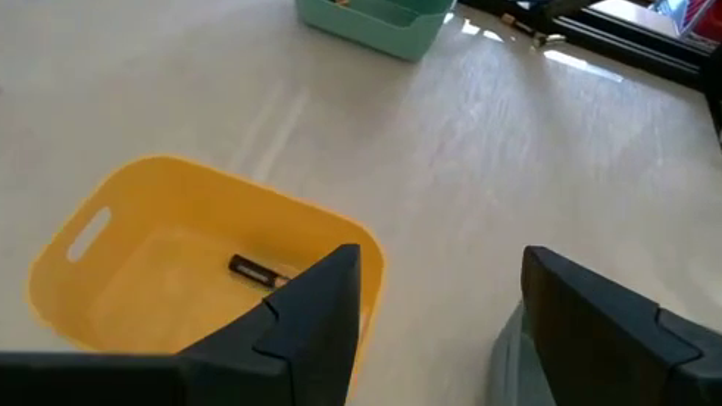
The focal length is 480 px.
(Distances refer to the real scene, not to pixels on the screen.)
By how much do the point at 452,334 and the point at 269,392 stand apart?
0.867 ft

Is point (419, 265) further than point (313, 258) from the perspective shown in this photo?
Yes

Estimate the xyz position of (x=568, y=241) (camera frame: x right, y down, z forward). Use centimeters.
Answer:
(16.3, 3.1, 36.7)

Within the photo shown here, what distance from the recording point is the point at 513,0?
0.534 meters

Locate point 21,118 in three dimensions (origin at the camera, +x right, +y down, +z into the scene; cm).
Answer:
(-23.5, -5.9, 33.6)

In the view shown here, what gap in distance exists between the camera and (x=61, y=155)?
0.325 m

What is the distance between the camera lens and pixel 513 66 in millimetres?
496

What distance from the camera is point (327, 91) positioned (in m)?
0.416

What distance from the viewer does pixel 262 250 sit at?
0.301 m

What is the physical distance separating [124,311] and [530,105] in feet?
1.276

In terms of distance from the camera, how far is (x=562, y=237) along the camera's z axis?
1.209 ft

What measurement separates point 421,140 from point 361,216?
3.94 inches

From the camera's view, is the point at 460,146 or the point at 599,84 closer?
the point at 460,146

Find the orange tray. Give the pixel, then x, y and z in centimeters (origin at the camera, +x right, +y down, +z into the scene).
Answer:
(103, 233), at (-13.7, 1.6, 26.0)

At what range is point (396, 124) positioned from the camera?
1.340 ft

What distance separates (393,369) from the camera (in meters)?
0.283

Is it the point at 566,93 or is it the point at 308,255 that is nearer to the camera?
the point at 308,255

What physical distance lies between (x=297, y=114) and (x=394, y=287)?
16.8 cm
